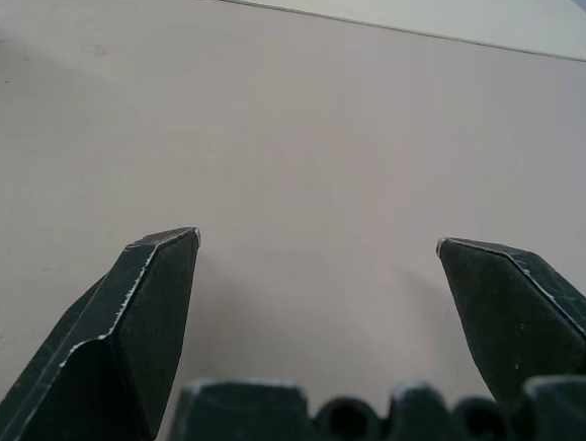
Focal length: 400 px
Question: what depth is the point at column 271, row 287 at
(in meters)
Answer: I'd say 0.119 m.

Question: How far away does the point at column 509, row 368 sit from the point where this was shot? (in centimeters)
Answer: 7.2 cm, roughly.

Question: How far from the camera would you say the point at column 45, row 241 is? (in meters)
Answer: Looks like 0.116 m.

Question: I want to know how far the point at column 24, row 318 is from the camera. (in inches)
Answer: Maybe 4.0 in.

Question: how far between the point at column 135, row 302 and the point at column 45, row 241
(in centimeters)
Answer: My estimate is 7.3 cm.

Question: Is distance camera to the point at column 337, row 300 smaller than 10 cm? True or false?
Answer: false

